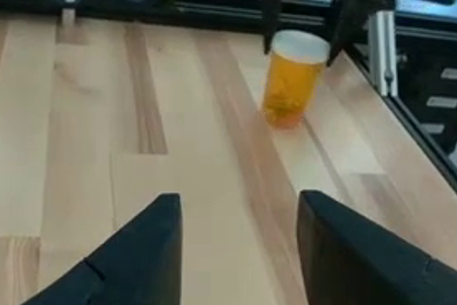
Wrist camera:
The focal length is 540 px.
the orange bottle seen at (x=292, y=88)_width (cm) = 4.0
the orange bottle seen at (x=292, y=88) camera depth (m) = 0.437
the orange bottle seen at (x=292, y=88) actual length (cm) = 8.2
